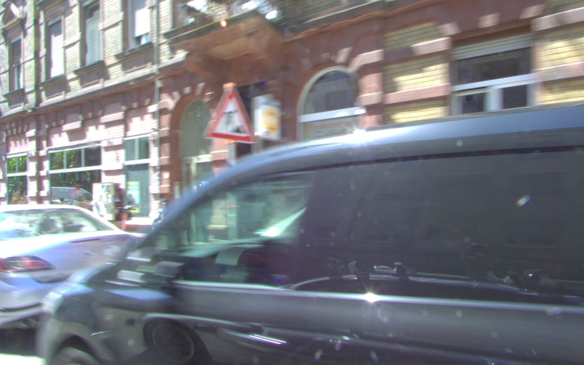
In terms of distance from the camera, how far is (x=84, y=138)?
1257 centimetres

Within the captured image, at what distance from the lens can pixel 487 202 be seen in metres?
1.12

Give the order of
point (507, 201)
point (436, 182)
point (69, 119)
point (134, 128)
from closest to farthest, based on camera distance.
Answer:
point (507, 201) < point (436, 182) < point (134, 128) < point (69, 119)

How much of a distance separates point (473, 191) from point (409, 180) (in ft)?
0.74

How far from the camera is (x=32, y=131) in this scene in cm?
1445

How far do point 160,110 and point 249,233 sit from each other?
23.8 ft

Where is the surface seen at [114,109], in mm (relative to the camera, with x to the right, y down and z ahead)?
(-5141, -2022, 11385)

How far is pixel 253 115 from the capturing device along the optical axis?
7.39 m

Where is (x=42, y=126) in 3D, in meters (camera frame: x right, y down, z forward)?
(-8.91, -1.93, 14.20)

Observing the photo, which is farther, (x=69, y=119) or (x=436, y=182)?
(x=69, y=119)

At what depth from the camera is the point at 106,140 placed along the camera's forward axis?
11599 millimetres

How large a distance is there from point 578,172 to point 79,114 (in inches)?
555

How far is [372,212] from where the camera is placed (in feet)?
4.47

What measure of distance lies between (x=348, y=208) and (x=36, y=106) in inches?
646

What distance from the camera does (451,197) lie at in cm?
122

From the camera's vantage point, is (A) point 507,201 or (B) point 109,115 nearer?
(A) point 507,201

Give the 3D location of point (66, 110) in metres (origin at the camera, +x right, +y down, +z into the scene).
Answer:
(-7.49, -2.28, 13.13)

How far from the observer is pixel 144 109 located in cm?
1048

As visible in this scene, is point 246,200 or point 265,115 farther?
point 265,115

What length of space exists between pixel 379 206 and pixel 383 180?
0.11 meters

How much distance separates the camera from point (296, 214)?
1.57 m

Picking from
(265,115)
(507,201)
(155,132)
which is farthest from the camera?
(155,132)

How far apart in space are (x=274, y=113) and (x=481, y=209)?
6722 mm
